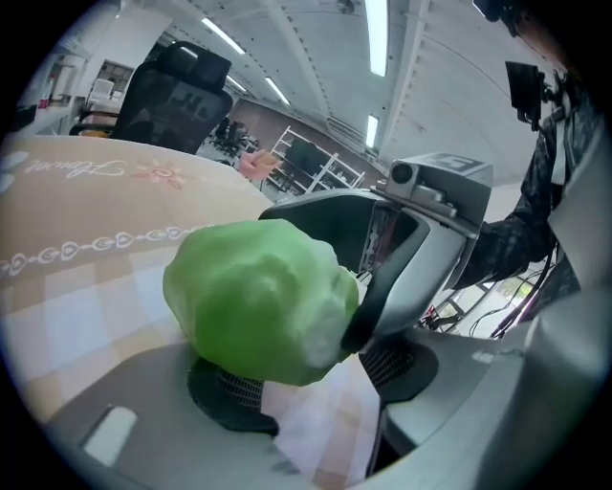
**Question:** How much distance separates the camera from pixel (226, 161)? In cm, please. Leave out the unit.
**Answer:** 271.5

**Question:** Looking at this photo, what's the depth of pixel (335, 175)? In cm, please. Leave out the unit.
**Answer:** 399.1

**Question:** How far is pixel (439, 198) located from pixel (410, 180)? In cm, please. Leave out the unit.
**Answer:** 3.1

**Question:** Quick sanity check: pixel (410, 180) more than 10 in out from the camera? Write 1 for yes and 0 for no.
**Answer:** 0

